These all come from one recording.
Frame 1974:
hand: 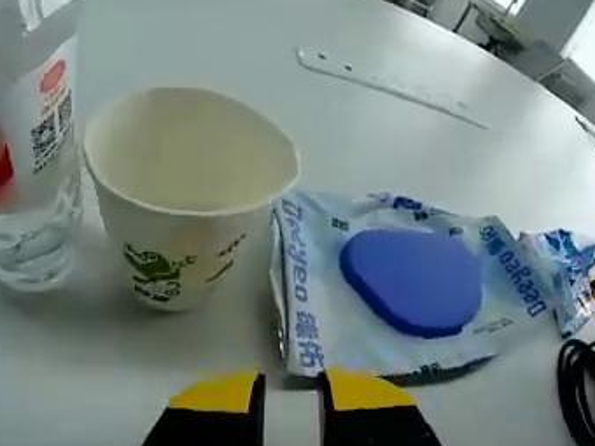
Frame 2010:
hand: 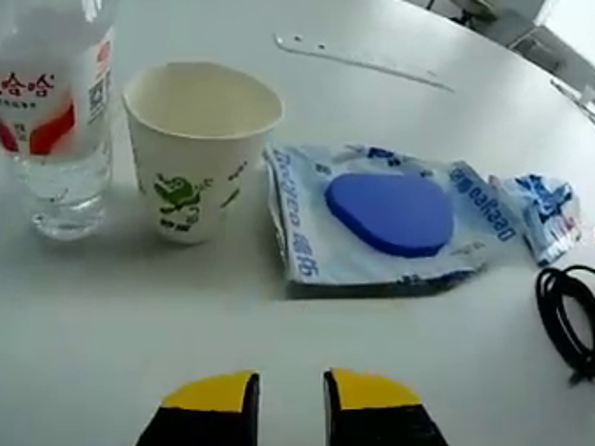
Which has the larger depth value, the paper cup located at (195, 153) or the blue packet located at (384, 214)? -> the blue packet
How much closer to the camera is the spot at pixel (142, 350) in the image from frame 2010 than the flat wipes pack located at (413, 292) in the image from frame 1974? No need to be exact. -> 5 cm
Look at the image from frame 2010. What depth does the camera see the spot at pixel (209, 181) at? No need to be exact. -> ~16 cm
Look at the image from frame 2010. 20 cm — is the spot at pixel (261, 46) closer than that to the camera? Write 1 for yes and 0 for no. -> 0
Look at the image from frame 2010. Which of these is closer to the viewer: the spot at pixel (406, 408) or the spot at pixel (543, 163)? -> the spot at pixel (406, 408)
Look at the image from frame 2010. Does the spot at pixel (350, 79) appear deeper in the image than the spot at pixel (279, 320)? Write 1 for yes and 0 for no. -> 1
